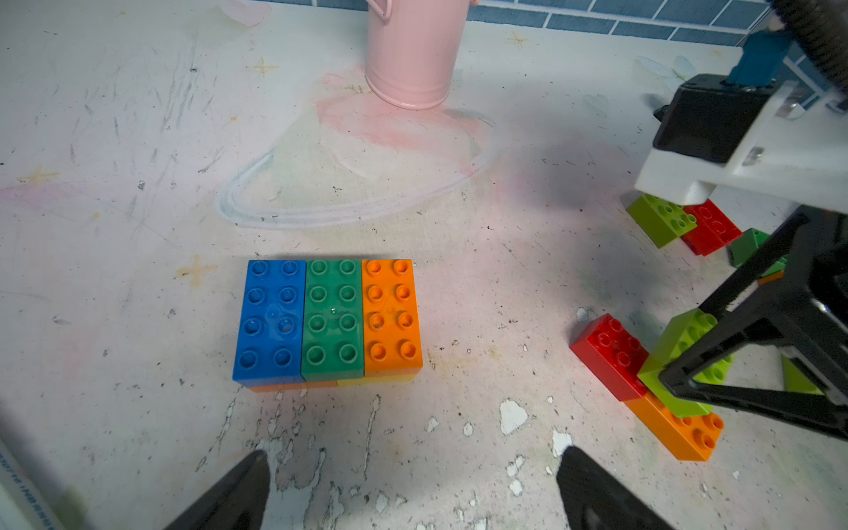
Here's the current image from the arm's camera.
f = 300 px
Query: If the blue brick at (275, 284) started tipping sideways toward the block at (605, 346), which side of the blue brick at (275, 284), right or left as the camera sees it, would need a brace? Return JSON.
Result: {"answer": "right"}
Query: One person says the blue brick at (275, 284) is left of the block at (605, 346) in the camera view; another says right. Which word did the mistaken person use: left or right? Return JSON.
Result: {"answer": "right"}
